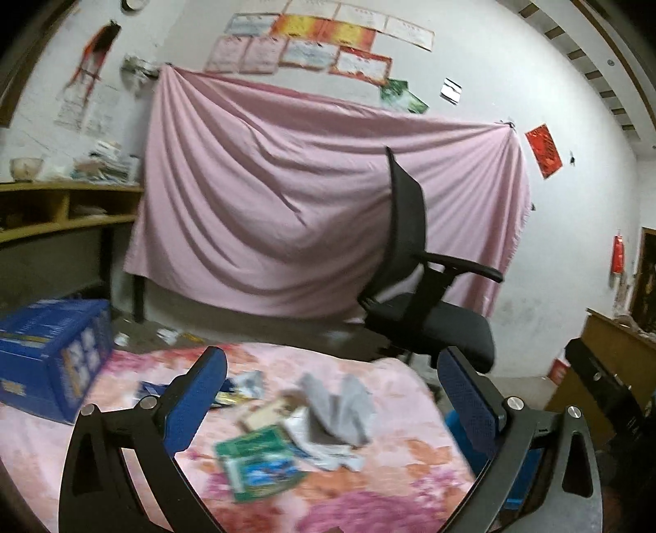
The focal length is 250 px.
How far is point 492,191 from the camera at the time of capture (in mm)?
1047

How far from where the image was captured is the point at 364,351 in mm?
1225

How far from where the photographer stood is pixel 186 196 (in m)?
0.913

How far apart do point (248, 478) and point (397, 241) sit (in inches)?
24.22

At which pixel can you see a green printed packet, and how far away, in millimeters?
(263, 459), 173 millimeters

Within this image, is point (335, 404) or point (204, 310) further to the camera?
point (204, 310)

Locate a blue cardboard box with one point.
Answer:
[49, 353]

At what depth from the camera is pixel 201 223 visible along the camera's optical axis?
37.46 inches

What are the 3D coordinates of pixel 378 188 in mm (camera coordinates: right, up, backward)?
(209, 376, -1011)

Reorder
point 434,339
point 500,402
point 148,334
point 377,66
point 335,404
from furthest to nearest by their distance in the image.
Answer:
1. point 148,334
2. point 377,66
3. point 434,339
4. point 335,404
5. point 500,402

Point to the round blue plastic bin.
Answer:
[463, 435]

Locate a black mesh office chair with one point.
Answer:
(427, 304)

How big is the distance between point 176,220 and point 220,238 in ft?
0.759

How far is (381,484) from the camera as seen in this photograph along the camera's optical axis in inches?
6.89

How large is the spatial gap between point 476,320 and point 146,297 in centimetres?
154.8

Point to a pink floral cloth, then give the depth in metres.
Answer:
(390, 480), 0.181 metres

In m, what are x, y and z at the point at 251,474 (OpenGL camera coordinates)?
(-0.066, -0.167, -0.156)

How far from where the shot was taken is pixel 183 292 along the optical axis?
98.9 cm

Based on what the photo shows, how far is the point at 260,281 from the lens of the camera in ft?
3.406

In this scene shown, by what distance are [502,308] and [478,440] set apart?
1.560m

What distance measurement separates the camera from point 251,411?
245mm

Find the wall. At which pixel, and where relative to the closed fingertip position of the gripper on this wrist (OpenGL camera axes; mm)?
(287,79), offset (-198, 963, -775)

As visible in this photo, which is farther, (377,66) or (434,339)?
(377,66)
